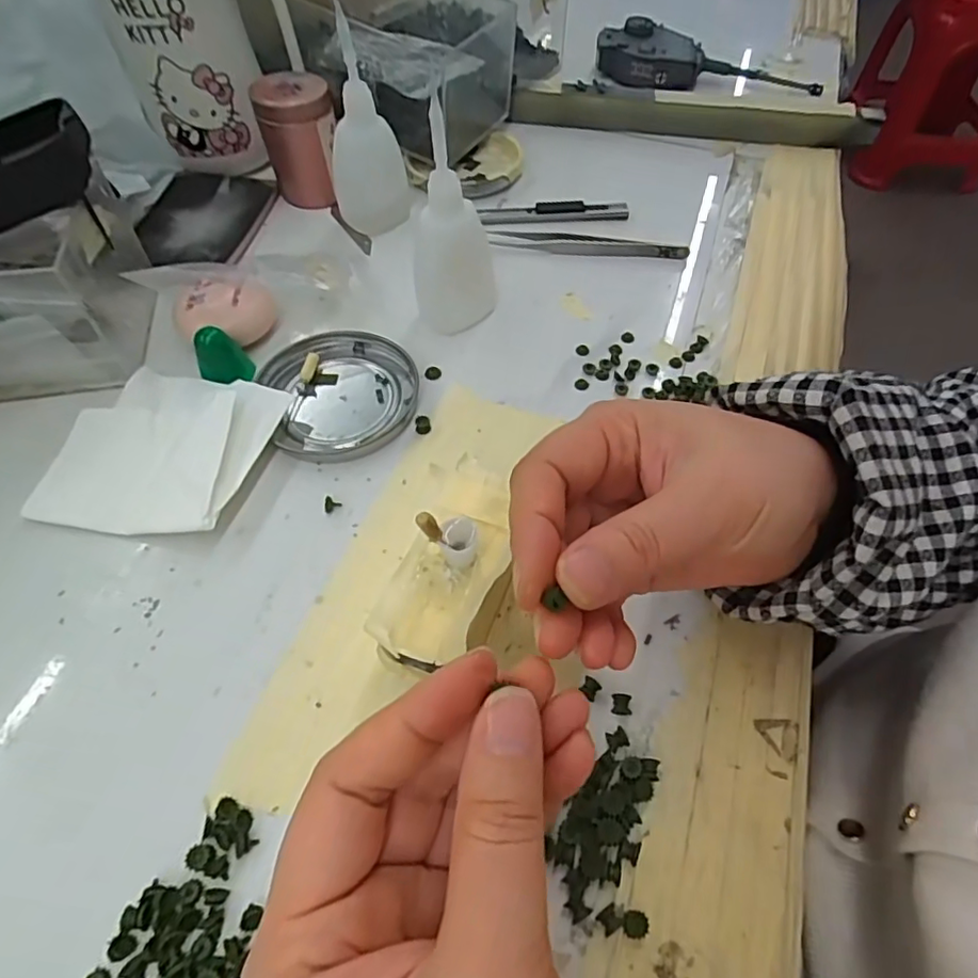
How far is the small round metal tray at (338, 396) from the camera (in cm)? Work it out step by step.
Edges: (255, 379), (419, 379)
Physical size ≈ 8.3 cm
Size in the image = 419 − 255 = 164 px
Focal length ≈ 620 px
Distance from the camera = focal length × physical size / size in the image = 620 × 8.3 / 164 = 31.4 cm
